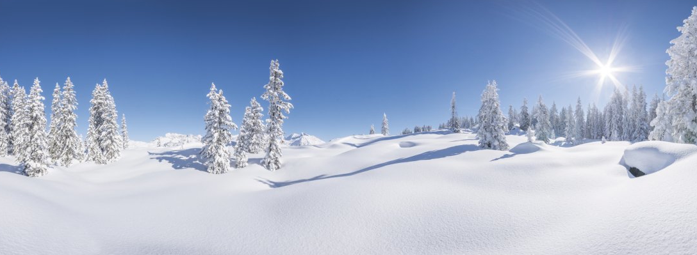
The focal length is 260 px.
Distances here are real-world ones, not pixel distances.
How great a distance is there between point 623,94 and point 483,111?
3265 inches

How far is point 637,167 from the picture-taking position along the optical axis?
39.7ft

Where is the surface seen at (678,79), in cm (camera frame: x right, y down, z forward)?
(2286, -337, 1960)

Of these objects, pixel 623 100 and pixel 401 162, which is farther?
pixel 623 100

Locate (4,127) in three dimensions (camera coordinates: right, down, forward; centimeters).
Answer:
(-5293, 1, 3789)

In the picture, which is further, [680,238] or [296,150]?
[296,150]

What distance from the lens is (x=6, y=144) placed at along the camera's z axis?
125ft

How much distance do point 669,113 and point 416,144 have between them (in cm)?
3024

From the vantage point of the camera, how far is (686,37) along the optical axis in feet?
63.0

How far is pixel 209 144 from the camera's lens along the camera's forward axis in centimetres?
2554

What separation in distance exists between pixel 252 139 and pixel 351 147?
21.7 m

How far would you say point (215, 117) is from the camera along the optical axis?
2610cm

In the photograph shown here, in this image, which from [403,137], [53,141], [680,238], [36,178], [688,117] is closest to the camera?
[680,238]

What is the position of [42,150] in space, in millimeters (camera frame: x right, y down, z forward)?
(-28055, 2114, 22835)

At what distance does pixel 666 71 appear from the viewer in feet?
66.2

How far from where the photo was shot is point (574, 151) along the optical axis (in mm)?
20799

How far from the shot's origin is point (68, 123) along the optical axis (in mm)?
34367

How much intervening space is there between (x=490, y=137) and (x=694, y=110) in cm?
1499

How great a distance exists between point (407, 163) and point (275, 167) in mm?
13700

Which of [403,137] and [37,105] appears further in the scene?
[403,137]

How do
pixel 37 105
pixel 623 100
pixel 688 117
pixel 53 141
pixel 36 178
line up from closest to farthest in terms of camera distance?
pixel 36 178, pixel 688 117, pixel 37 105, pixel 53 141, pixel 623 100

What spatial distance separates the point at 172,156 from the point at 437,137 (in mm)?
55816

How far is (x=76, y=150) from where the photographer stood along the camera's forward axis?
37.2m
